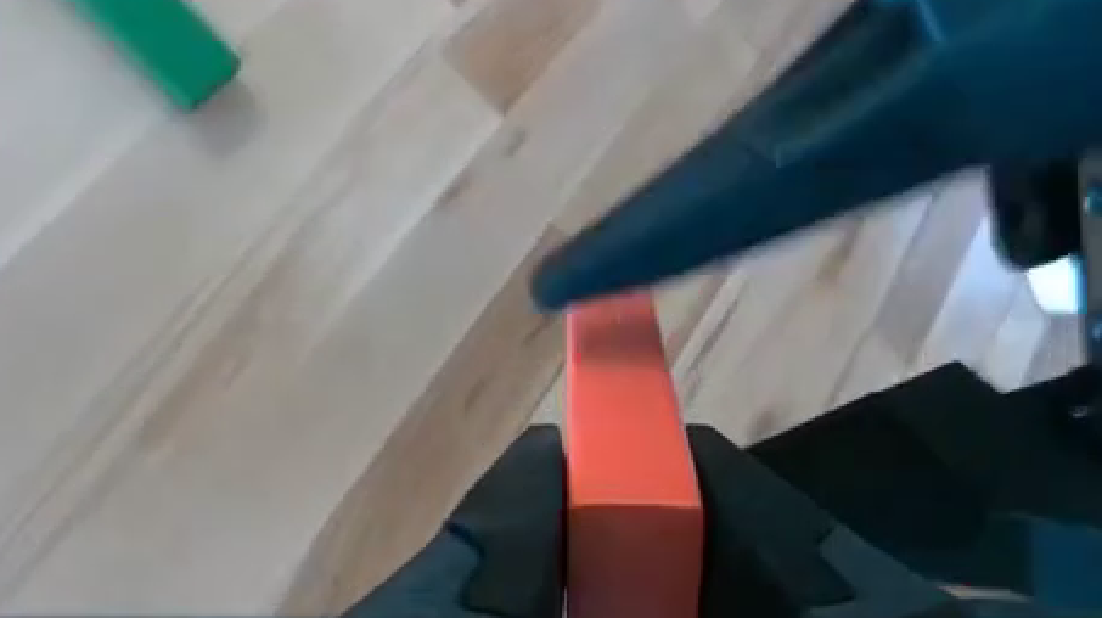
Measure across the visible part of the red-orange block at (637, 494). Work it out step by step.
Actual span ≈ 1.5 cm
Edges: (566, 496), (702, 494)
Span in pixels = √((702 − 566)² + (496 − 494)²) = 136 px
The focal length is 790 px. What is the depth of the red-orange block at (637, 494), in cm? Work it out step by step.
Distance = focal length × actual span ÷ span in pixels = 790 × 1.5 ÷ 136 = 8.7 cm
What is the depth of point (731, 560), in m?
0.074
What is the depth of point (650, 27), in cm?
38.0
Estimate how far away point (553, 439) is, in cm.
10.0
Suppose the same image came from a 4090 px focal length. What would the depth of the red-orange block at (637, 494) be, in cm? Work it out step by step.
Distance = focal length × actual span ÷ span in pixels = 4090 × 1.5 ÷ 136 = 45.1 cm
